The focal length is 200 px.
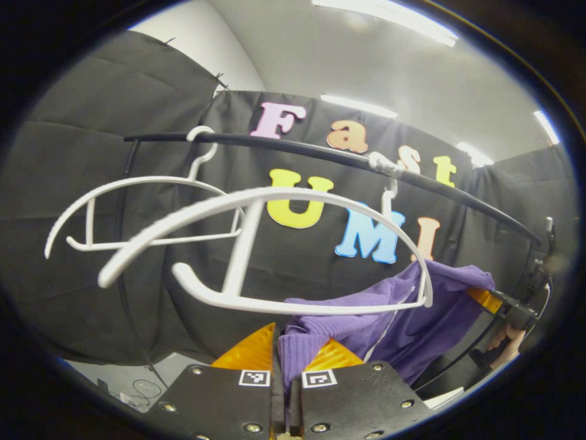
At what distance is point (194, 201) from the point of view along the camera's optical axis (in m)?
1.04

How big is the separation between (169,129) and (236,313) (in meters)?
1.30

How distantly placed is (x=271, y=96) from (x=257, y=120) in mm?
270

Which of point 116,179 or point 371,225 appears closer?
point 116,179

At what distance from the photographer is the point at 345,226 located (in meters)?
1.06

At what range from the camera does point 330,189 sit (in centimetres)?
109.4

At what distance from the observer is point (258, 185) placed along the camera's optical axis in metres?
1.09

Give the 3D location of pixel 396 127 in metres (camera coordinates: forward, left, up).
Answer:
(1.140, -0.777, 0.771)

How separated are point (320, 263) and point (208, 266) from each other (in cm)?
63.8

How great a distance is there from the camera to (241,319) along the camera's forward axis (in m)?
0.96

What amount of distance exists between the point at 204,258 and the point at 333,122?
1266mm

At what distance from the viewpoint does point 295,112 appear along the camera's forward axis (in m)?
1.13

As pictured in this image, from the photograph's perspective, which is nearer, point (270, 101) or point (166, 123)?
point (166, 123)

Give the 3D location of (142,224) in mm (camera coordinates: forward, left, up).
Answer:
(817, 802, -26)

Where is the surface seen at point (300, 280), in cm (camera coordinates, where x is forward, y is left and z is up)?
(101.6, -4.2, -37.2)

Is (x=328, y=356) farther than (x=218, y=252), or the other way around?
(x=218, y=252)

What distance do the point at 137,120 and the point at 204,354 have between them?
69.42 inches

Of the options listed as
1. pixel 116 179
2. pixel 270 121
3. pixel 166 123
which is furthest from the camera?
pixel 270 121

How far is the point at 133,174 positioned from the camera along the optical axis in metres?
0.72

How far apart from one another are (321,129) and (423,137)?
84.0cm

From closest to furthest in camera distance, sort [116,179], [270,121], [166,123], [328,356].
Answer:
1. [328,356]
2. [116,179]
3. [166,123]
4. [270,121]

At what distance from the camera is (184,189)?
40.48 inches

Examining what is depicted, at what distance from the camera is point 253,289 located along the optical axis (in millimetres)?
1012
